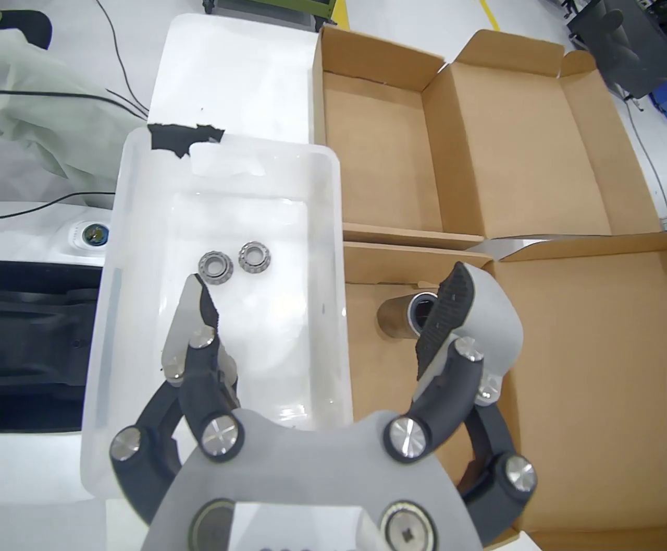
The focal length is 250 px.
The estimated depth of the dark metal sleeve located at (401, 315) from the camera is 27.0 centimeters.
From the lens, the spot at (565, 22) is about 227.0 centimeters away.
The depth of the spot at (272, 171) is 28.5 centimeters.
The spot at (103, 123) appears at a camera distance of 46.3 centimeters.
